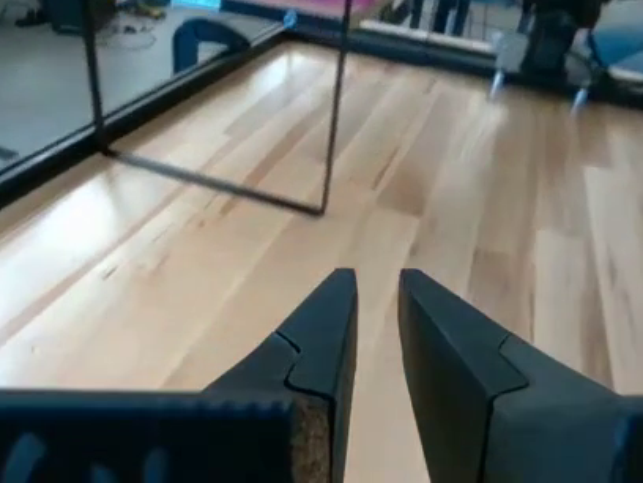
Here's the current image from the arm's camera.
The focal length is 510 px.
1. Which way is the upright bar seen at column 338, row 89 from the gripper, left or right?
left
